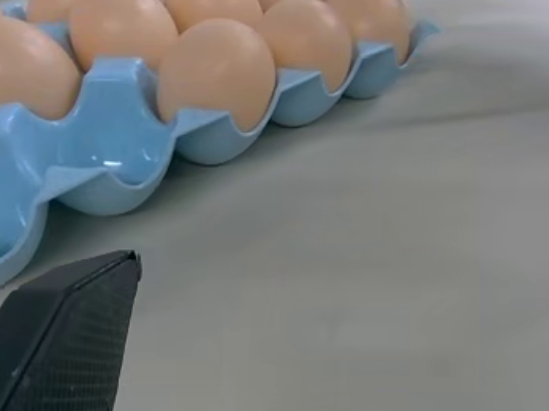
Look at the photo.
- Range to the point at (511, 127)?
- About 10.8 inches.
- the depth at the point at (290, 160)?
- About 10.1 inches.
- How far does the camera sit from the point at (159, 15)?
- About 9.8 inches.
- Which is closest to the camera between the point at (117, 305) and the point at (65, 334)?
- The point at (65, 334).
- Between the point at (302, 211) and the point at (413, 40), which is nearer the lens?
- The point at (302, 211).
